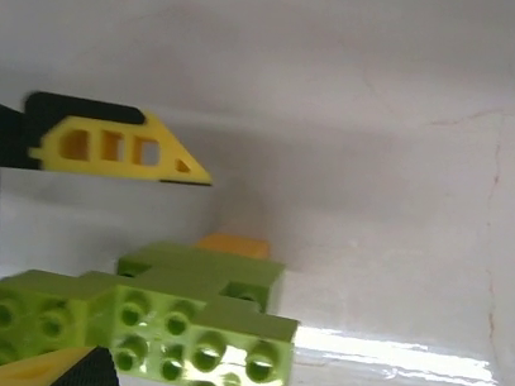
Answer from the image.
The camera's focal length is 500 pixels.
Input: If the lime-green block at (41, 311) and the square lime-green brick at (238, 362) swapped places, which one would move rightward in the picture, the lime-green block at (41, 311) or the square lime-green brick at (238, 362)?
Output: The lime-green block.
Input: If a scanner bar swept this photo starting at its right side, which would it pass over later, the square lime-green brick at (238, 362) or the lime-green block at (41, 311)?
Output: The lime-green block.
